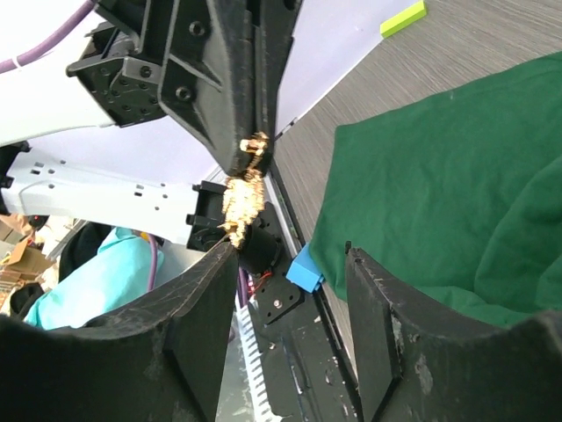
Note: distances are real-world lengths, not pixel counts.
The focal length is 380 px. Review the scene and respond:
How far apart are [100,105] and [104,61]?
4.3 cm

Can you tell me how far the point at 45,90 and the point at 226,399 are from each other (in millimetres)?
405

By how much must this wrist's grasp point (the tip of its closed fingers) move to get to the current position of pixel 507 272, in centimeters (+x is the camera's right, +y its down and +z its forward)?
(18.9, 3.5, 16.2)

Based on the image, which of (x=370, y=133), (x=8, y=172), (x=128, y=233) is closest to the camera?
(x=8, y=172)

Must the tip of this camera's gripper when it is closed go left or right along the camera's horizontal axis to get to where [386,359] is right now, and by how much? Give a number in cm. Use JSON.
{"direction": "right", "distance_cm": 1.9}

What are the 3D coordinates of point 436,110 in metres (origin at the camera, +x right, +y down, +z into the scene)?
(0.197, -0.127, 0.471)

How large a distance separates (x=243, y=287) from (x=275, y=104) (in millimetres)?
461

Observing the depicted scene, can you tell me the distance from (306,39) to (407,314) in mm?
667

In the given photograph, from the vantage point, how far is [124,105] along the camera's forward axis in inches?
11.72

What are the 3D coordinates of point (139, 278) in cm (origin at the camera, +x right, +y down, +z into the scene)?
(-26.6, 12.7, 72.4)

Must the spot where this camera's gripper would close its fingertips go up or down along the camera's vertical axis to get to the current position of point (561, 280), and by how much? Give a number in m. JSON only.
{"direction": "down", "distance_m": 0.032}

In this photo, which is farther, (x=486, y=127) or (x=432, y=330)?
(x=486, y=127)

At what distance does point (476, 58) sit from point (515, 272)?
29.8 cm

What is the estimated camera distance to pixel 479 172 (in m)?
0.392

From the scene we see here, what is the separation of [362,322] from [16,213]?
1.426 ft

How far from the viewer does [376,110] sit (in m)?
0.557

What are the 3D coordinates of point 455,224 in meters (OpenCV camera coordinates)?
(0.179, 0.014, 0.382)

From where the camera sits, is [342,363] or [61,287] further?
[61,287]

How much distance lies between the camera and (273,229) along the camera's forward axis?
58.1cm

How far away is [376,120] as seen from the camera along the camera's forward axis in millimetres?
540

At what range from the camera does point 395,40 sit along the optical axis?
603 millimetres

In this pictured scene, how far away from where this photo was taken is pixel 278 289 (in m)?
0.512

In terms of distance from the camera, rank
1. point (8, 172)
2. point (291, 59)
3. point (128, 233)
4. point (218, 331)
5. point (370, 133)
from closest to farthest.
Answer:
point (218, 331)
point (8, 172)
point (370, 133)
point (291, 59)
point (128, 233)

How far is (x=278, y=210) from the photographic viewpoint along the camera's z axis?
0.606m

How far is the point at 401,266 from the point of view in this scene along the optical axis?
1.321 ft

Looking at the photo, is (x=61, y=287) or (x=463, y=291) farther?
(x=61, y=287)

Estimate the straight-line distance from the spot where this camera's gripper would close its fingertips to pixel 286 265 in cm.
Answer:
37.9
